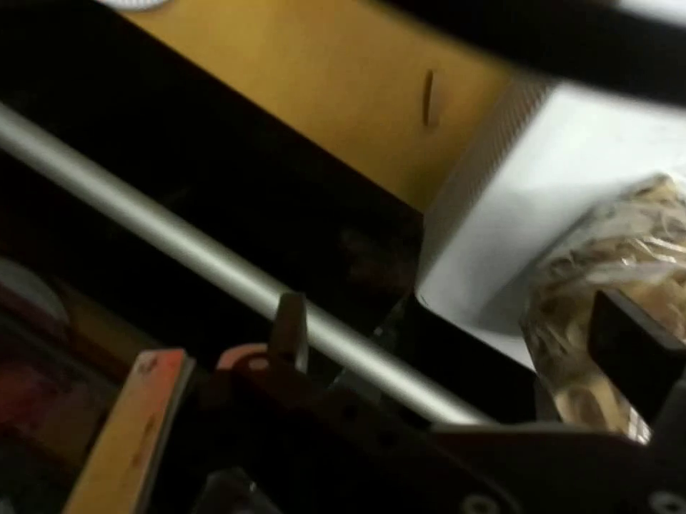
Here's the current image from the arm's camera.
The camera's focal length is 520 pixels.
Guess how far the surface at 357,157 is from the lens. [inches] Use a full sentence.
The camera sees the surface at 357,157 at a depth of 24 in.
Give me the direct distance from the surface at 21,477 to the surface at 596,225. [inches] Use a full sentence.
The real-world distance between the surface at 21,477 and the surface at 596,225 is approximately 49 in.
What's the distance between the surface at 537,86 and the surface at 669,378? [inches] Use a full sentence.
The segment joining the surface at 537,86 and the surface at 669,378 has a length of 14 in.
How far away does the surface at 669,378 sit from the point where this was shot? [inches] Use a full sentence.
The surface at 669,378 appears at a camera distance of 5 in.
